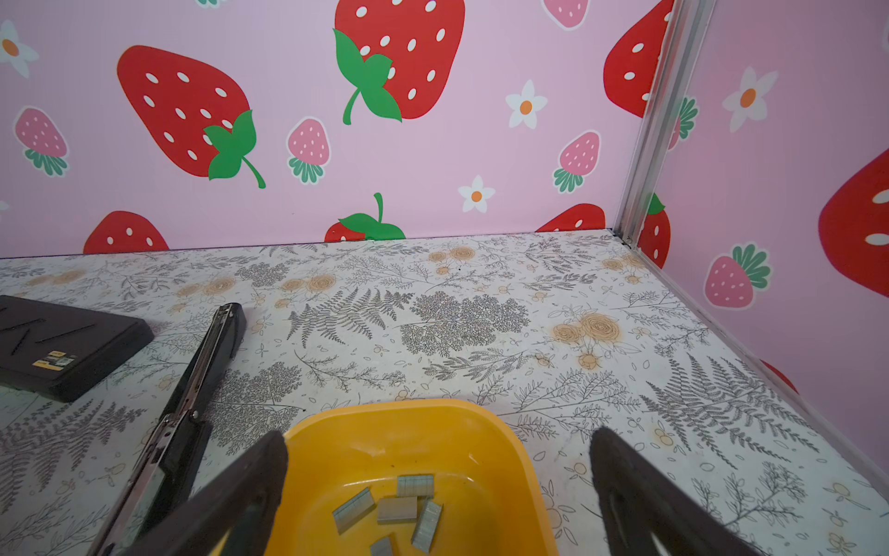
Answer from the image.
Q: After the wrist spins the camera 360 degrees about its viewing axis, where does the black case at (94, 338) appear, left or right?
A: left
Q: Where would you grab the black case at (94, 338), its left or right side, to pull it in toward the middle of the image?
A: right
